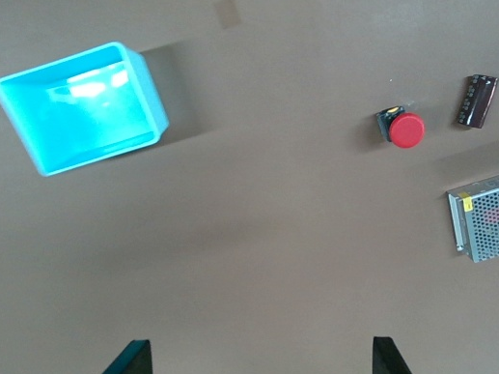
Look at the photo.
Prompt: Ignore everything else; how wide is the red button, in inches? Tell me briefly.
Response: Around 1.5 inches across.

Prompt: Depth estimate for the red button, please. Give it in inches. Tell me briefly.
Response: About 16.1 inches.

